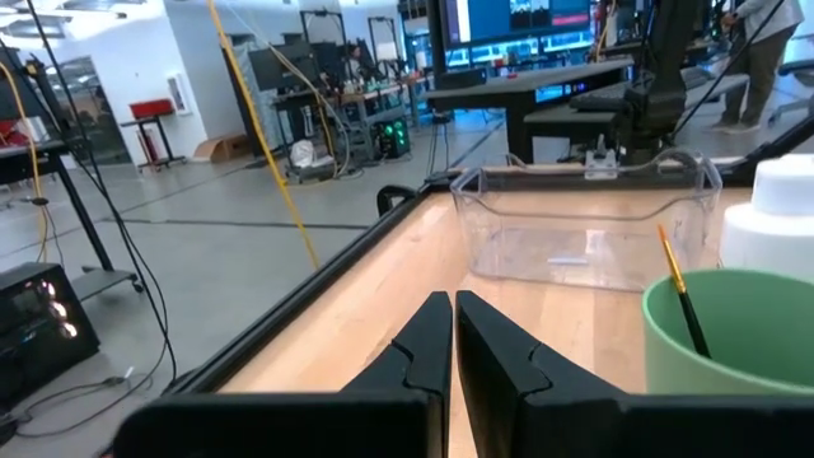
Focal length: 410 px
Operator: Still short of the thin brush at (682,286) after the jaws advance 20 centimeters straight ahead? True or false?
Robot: false
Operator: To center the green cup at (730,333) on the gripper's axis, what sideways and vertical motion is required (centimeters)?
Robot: right: 15.0 and down: 6.2
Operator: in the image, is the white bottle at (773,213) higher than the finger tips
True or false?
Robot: true
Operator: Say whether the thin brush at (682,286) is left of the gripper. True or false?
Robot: false
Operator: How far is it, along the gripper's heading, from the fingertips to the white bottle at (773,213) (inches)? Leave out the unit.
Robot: 4.4
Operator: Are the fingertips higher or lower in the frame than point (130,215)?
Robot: lower
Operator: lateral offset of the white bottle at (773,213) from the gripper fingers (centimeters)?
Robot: right: 18.3
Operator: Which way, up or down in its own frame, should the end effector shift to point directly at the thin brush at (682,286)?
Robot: down
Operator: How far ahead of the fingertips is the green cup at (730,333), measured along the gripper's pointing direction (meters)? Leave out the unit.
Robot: 0.079
